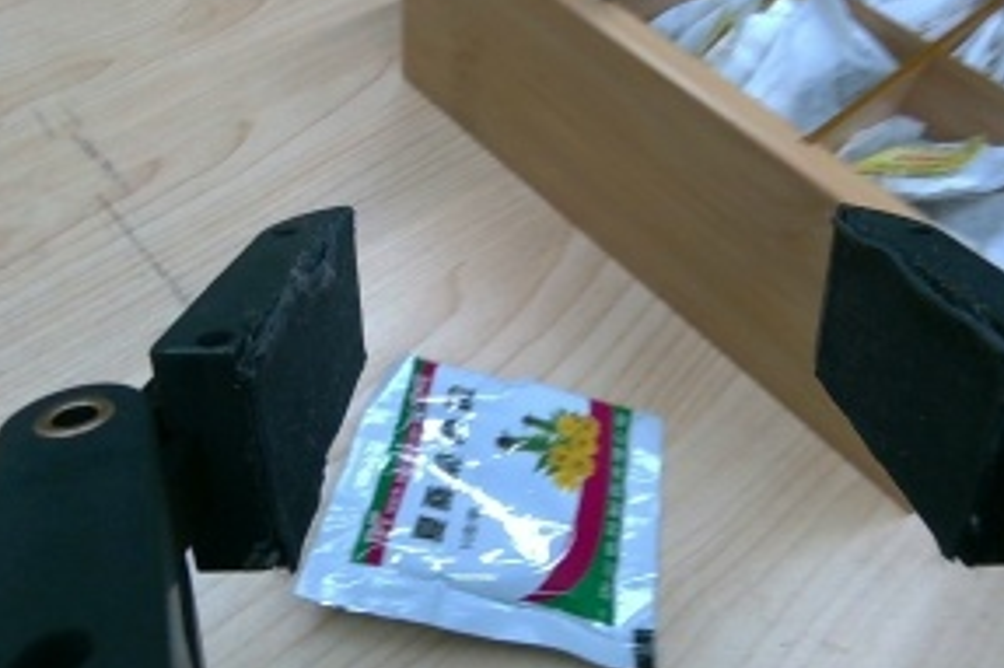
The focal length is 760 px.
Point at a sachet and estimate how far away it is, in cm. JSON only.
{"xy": [491, 505], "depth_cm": 18.7}
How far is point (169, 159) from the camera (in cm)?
25.2
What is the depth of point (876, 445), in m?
0.096
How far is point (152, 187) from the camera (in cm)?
24.5
